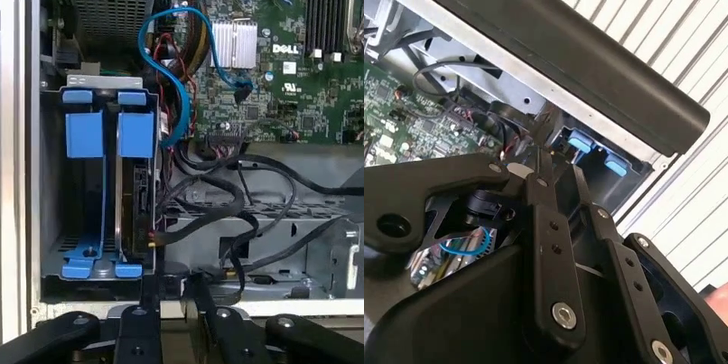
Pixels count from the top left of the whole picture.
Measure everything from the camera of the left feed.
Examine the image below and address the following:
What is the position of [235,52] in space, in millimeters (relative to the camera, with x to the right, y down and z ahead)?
(50, -125, 348)

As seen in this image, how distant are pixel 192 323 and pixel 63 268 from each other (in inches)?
3.88

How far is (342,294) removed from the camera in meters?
0.244

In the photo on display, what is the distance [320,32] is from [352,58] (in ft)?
0.143

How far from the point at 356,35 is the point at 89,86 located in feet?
0.982

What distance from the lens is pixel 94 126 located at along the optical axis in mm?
205

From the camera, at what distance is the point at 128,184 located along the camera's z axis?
0.217m

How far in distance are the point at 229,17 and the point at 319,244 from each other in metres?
0.226

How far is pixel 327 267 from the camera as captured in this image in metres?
0.267

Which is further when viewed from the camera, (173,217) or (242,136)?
(242,136)

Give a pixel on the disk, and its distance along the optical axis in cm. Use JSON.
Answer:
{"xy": [140, 199], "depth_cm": 21.9}

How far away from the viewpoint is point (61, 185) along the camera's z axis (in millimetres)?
275

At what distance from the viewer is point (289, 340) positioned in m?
0.105

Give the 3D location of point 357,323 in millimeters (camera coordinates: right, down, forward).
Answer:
(109, 89, 234)

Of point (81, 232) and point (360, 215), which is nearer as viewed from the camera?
point (360, 215)

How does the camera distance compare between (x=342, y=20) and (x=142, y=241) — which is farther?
(x=342, y=20)

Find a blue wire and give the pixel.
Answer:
[182,95]

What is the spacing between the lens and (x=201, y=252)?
0.933 ft

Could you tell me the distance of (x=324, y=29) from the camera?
0.368 metres
